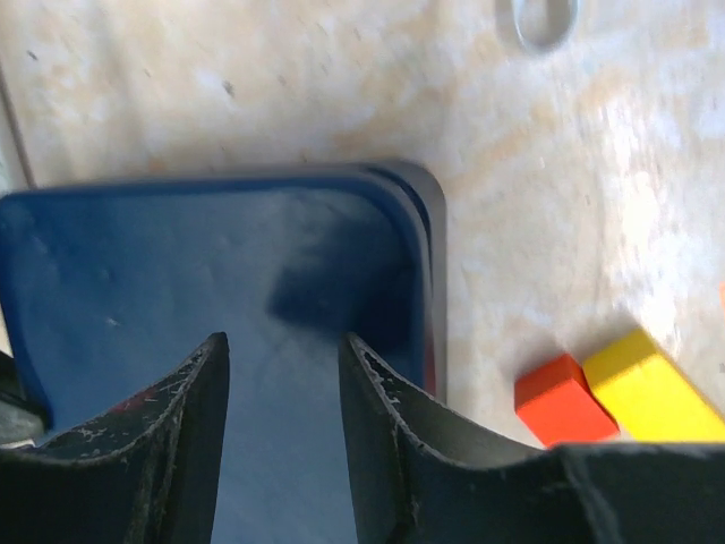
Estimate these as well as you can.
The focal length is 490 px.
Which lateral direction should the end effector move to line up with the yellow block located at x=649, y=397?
right
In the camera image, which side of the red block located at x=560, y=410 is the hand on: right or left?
left
